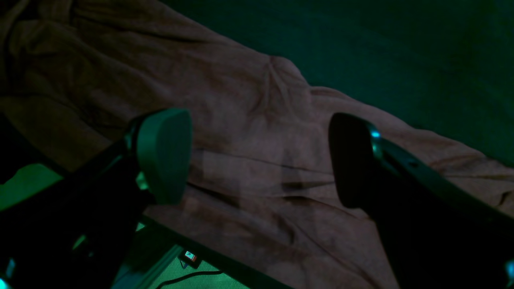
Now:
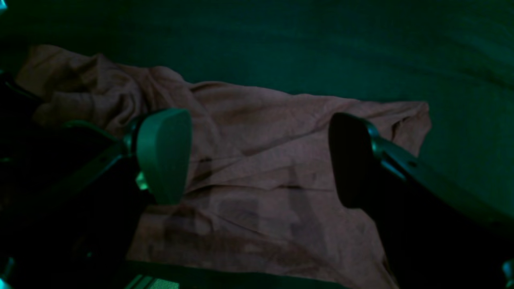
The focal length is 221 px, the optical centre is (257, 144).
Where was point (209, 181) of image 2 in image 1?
[299, 191]
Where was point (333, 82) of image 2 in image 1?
[459, 126]
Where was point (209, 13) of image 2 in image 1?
[349, 15]
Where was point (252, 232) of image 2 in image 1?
[327, 255]
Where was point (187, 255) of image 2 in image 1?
[254, 257]
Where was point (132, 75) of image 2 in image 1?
[250, 57]
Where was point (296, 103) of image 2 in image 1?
[414, 137]
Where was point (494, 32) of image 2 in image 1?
out of view
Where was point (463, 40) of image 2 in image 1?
out of view
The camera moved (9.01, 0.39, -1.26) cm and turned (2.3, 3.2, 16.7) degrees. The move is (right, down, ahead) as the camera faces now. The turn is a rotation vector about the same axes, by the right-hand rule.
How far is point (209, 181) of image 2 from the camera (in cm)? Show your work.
Same point in image 1: (299, 191)
Lens distortion: small
With the camera's turn undone = (299, 191) rotated by (-2.3, -3.2, -16.7) degrees = (300, 187)
Shift in x = 300 - 209 = 91 px
Pixels from centre = 300 - 257 = 43 px
Depth = (focal length · move right - pixels from centre · move ahead) / shift = (221 · 9.01 - 43 · (-1.26)) / 91 = (1991.21 - (-54.18)) / 91 = 2045.39 / 91 = 22.5 cm
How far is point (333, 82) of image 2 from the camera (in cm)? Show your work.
Same point in image 1: (459, 126)
Lens distortion: small
With the camera's turn undone = (459, 126) rotated by (-2.3, -3.2, -16.7) degrees = (425, 83)
Shift in x = 425 - 333 = 92 px
Pixels from centre = 425 - 257 = 168 px
Depth = (focal length · move right - pixels from centre · move ahead) / shift = (221 · 9.01 - 168 · (-1.26)) / 92 = (1991.21 - (-211.68)) / 92 = 2202.89 / 92 = 23.9 cm
